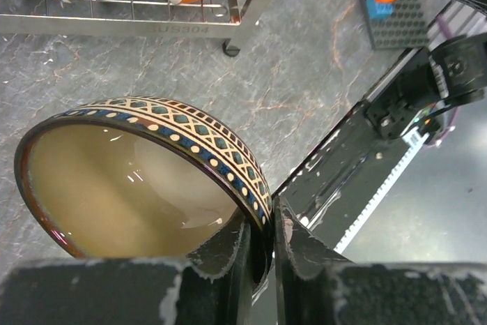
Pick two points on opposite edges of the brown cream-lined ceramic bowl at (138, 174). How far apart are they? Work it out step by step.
Real size ≈ 10.5 cm
Edge pixels: (15, 169), (268, 187)
Apparent size = √((268 − 15)² + (187 − 169)²) = 254 px
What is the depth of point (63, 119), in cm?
10.6
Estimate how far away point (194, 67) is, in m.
0.382
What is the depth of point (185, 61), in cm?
37.9
